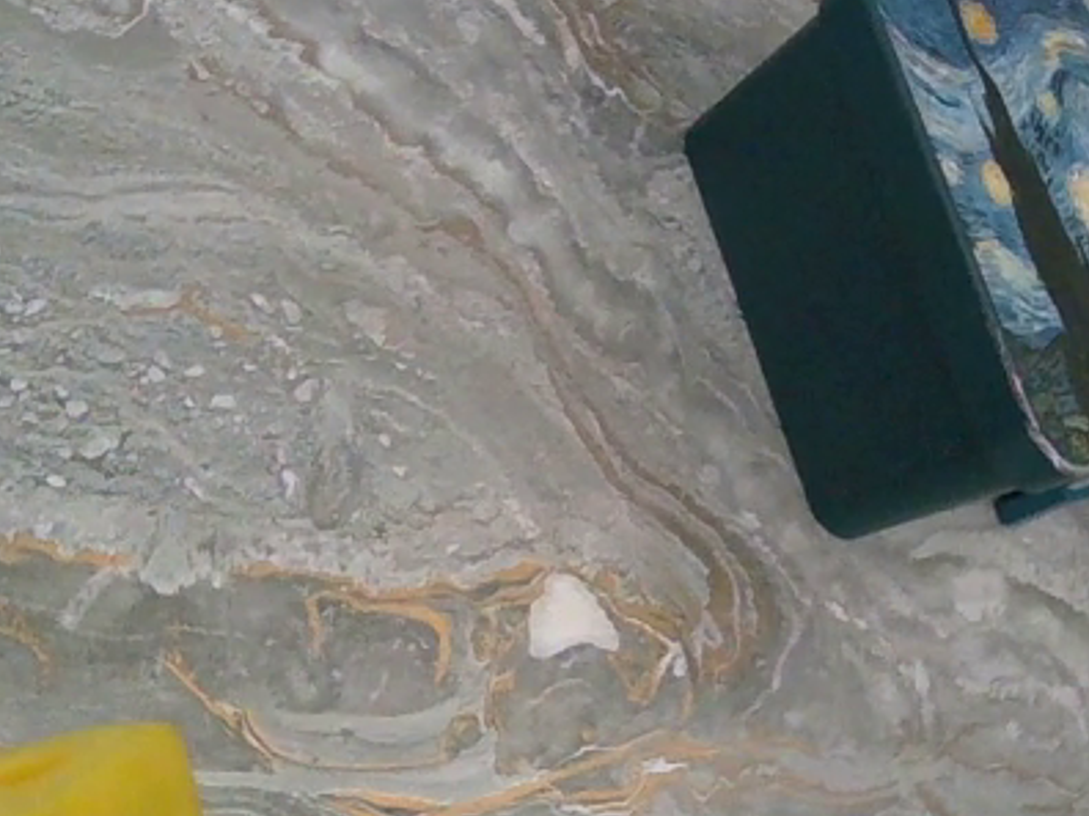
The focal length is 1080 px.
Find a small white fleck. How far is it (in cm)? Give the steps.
Pixel: (573, 614)
Edge pixels: (529, 615), (606, 615)
Span in the image = 606 - 529 = 77 px
True span ~ 1.7 cm
Distance = focal length * true span / span in the image = 1080 * 1.7 / 77 = 23.8 cm
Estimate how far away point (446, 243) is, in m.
0.244
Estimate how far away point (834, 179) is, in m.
0.257
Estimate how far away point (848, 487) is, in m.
0.270
